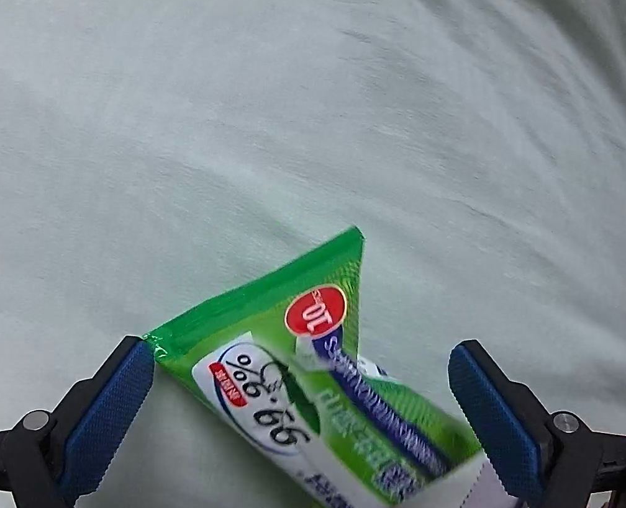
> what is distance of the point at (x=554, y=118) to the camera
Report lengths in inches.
6.5
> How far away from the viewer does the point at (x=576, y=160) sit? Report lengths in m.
0.169
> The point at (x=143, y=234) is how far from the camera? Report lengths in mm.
119
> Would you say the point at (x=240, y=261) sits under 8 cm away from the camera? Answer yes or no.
no
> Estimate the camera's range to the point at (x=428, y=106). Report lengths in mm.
147
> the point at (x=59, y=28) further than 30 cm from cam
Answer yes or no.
no
